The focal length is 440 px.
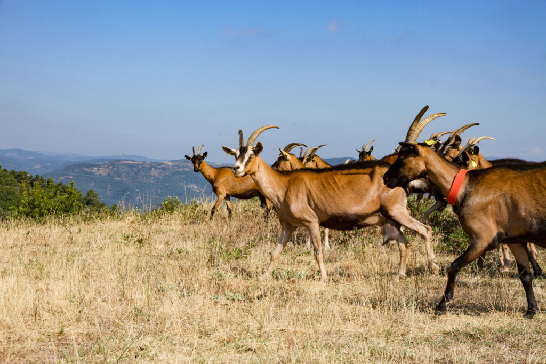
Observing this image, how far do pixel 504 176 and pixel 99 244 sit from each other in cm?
800

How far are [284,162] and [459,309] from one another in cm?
648

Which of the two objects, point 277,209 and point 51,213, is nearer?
point 277,209

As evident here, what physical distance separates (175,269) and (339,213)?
2.98 meters

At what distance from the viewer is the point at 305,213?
7496mm

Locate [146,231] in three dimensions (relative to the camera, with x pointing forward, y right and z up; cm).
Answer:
(1152, -328, -128)

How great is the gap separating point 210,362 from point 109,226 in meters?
9.16

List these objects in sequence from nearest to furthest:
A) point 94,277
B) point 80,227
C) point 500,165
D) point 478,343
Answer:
point 478,343, point 500,165, point 94,277, point 80,227

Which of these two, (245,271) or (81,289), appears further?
(245,271)

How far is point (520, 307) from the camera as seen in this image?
5.98 meters

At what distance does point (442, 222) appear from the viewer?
35.5ft

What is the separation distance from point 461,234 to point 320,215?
3.32 meters

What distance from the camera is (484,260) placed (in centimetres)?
870

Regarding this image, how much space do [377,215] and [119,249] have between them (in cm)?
546

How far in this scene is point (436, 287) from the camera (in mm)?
6957

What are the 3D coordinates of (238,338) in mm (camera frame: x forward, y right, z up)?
(4902, -379, -1721)

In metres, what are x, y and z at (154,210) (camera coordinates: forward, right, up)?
(15.07, -4.02, -0.97)

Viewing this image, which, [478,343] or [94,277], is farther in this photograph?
[94,277]

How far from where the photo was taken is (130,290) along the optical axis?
6238 mm

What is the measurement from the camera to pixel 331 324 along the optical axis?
5258mm

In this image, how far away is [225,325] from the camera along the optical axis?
209 inches

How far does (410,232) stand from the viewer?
1075 centimetres

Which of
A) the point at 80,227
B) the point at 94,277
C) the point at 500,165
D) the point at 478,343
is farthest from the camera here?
the point at 80,227
